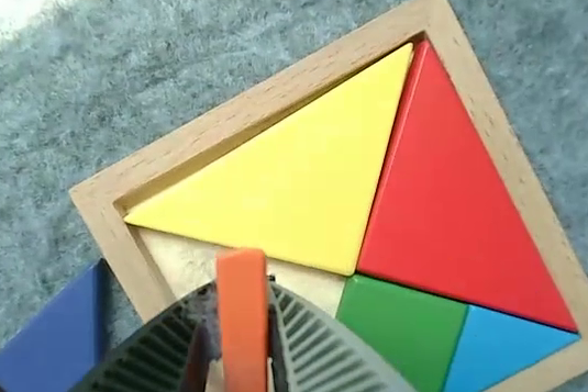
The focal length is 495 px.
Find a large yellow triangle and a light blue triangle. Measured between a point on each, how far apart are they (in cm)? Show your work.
Large yellow triangle: pixel (292, 179), depth: about 14.0 cm
Light blue triangle: pixel (500, 344), depth: about 14.3 cm
Gap across the image: about 7.6 cm
Depth gap = 14.3 - 14.0 = 0.3 cm
Total distance = sqrt(gap across the image^2 + depth gap^2) = sqrt(7.6^2 + 0.3^2) = 7.6 cm
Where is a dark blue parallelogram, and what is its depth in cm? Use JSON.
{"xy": [55, 338], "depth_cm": 14.3}
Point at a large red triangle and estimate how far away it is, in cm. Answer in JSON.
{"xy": [445, 212], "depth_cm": 14.0}
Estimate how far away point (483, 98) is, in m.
0.139
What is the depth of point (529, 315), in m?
0.142
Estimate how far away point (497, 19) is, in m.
0.146
